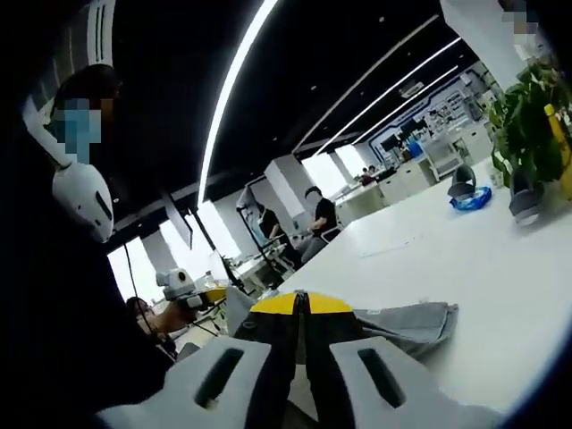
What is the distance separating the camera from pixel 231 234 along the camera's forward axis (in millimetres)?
4590

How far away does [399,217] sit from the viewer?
33.73 inches

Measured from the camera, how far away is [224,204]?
15.824 feet

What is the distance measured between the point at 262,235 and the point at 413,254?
183.2cm

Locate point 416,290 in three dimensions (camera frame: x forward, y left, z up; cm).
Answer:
(34.2, -27.6, -19.2)

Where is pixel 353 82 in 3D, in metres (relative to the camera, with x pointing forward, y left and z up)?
(3.205, -1.193, 2.644)

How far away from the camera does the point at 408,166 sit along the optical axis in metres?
2.486

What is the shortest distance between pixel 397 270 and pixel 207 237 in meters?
1.079

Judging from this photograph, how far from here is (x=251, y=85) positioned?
2.199 meters

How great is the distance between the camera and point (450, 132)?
6.010 ft

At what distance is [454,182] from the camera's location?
534 millimetres

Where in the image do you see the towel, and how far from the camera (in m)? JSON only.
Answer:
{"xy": [416, 320], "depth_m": 0.262}

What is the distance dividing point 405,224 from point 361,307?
47.7 centimetres

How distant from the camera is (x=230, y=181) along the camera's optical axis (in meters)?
4.667

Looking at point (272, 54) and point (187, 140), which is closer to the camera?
point (272, 54)

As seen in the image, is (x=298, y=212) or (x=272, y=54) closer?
(x=272, y=54)

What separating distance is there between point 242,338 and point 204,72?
2.448 m

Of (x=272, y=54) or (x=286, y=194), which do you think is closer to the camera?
(x=272, y=54)

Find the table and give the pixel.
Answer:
(483, 268)
